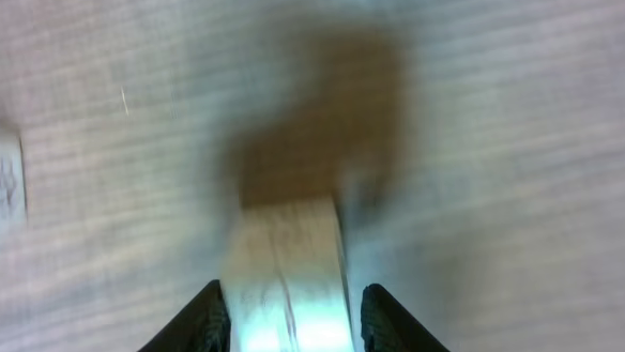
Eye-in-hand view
What depth does the camera see pixel (261, 202) at? -> roughly 0.111 m
Determine whether pixel (220, 140) is located at a distance greater than 0.2 m from the camera. -> no
I want to know how far pixel (521, 280) is from the camera. -> roughly 0.118 m
Length of the straight line joining pixel (521, 280) and pixel (311, 207)? -> roughly 0.076 m
How much farther from the viewer is pixel (89, 266) than pixel (322, 47)? -> roughly 0.027 m
Find the real distance, not the image one, between pixel (261, 202) and pixel (220, 140). -> roughly 0.023 m
what is distance of pixel (475, 251) to the camera -> roughly 0.115 m
Camera-to-pixel (311, 207) range? -> roughly 0.107 m
